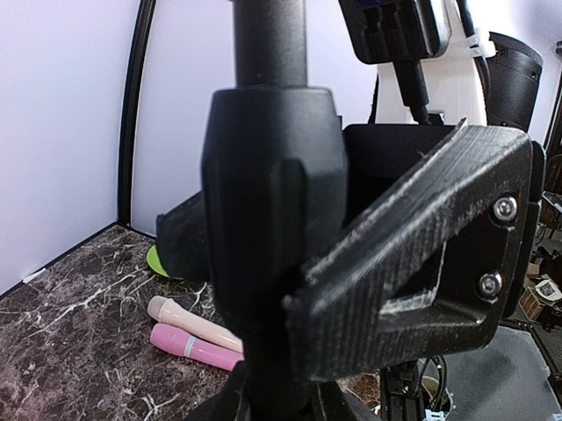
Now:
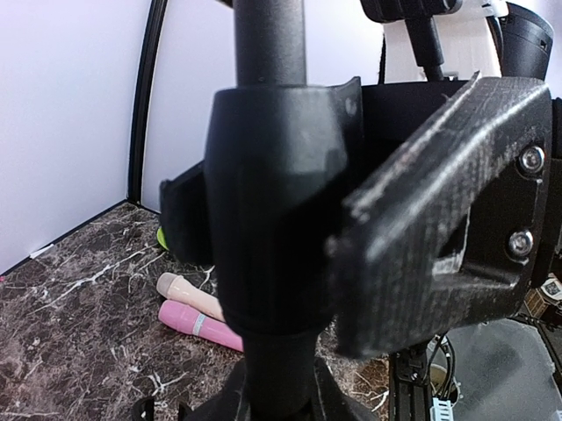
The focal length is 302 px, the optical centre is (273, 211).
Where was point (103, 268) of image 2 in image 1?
[94, 292]
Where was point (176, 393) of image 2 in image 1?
on the gripper
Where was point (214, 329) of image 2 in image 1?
[205, 351]
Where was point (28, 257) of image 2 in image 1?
[21, 282]
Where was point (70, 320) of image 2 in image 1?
[64, 344]
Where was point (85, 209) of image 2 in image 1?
[76, 232]
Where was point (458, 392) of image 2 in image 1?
[451, 402]
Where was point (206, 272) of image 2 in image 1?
[196, 293]
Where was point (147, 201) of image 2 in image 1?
[136, 223]
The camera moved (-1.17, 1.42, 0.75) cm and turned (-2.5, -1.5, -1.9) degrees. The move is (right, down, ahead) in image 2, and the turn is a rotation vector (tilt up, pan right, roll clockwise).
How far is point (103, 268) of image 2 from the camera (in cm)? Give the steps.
Same point in image 1: (94, 292)
Lens distortion: too large to triangulate
Estimated depth ≈ 51.2 cm
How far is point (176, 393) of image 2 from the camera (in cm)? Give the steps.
Same point in image 1: it moves with the camera, so can't triangulate
Estimated depth ≈ 7.3 cm
